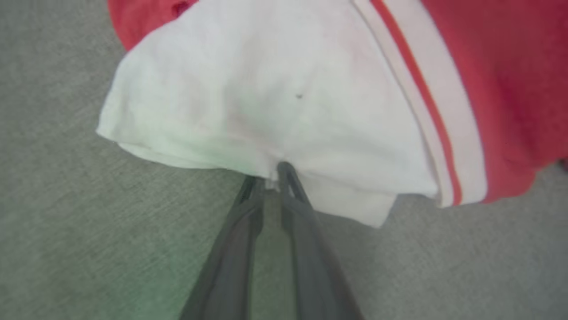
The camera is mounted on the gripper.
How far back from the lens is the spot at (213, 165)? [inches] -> Roughly 4 in from the viewpoint.
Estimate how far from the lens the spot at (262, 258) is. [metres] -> About 0.09 m from the camera.
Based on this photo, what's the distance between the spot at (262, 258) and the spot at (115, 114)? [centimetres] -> Just about 8 cm.
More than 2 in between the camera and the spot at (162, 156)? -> yes
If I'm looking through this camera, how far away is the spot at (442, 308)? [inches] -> Roughly 4 in from the viewpoint.
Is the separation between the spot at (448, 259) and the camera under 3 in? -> no
